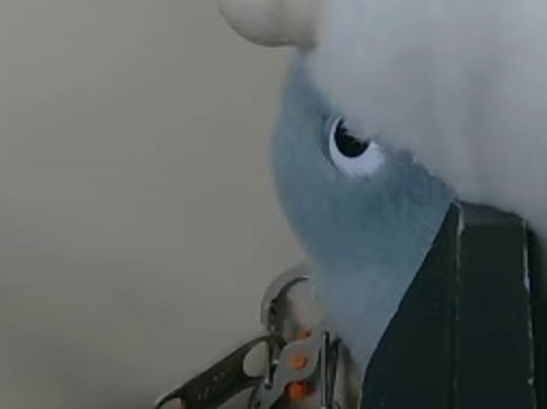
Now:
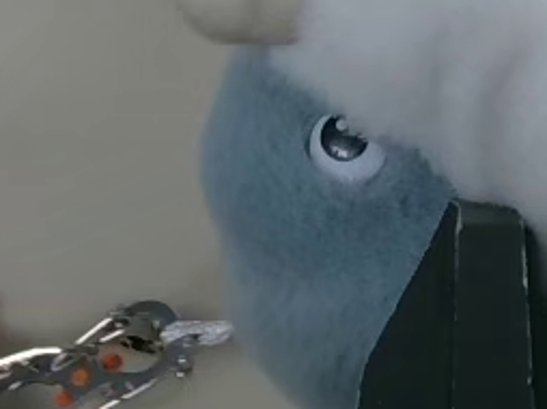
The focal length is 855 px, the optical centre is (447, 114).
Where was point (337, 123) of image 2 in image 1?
moved
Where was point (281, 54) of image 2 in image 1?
moved
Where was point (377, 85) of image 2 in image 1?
moved
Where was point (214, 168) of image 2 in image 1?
moved
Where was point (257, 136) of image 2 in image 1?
moved
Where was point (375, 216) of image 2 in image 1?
moved
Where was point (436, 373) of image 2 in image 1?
on the gripper
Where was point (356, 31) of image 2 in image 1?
moved
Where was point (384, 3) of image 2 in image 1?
moved
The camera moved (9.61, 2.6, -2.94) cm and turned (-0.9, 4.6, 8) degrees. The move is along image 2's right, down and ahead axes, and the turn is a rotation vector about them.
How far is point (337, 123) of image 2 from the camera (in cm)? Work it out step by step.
Match in image 1: it moved, so can't triangulate
Depth ≈ 10.1 cm
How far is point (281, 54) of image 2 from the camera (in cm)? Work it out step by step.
Match in image 1: it moved, so can't triangulate
Depth ≈ 9.7 cm
